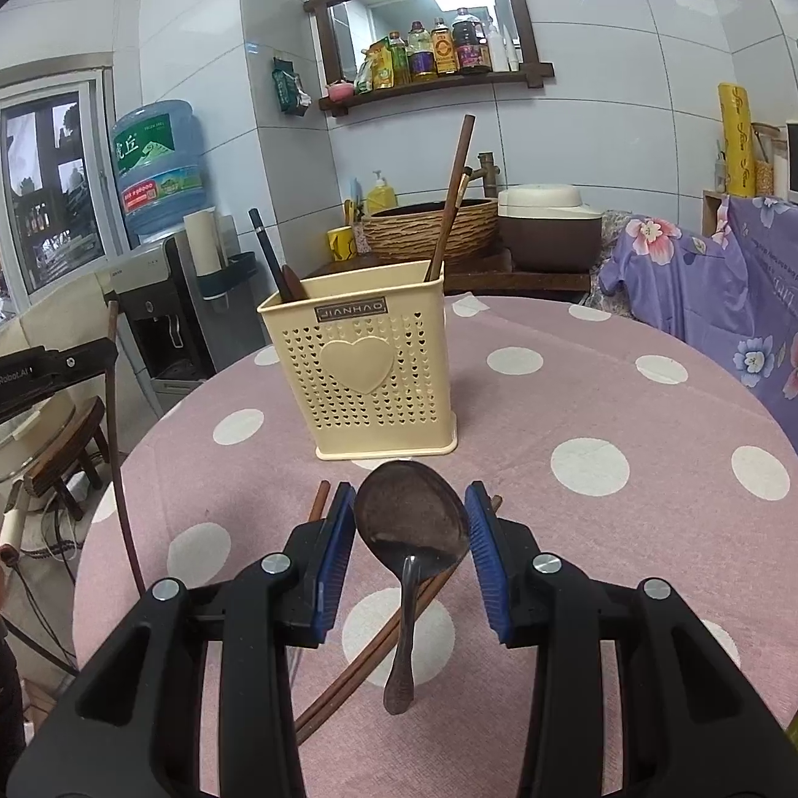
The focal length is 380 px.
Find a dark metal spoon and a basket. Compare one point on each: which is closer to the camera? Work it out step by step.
Dark metal spoon: pixel (412, 519), depth ≈ 11.0 cm
Basket: pixel (361, 350), depth ≈ 27.8 cm
Comparison: 11.0 < 27.8
Answer: dark metal spoon
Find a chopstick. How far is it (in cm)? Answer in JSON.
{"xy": [334, 697], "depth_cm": 16.1}
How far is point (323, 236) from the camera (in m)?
1.151
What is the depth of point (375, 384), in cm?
29.5
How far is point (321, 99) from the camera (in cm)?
96.9
